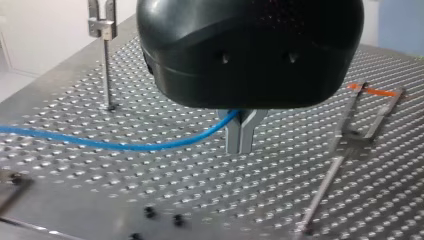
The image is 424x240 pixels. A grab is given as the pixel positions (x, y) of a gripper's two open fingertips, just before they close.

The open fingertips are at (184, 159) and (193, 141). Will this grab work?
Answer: No

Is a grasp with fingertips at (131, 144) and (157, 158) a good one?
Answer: No

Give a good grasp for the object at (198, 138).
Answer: [[103, 158], [114, 141]]

